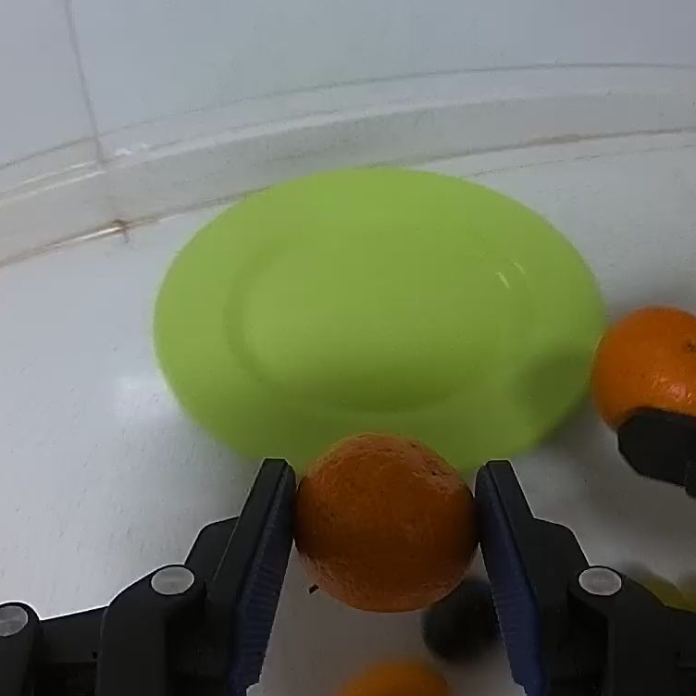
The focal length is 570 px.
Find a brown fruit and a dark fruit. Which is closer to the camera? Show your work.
Brown fruit: at (383, 514), depth ≈ 9.9 cm
Dark fruit: at (461, 627), depth ≈ 15.7 cm
Compare the depths: 9.9 < 15.7
Closer: brown fruit
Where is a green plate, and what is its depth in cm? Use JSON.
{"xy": [419, 305], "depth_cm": 28.2}
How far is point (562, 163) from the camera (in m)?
0.41
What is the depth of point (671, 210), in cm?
36.8
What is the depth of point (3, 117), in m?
0.27
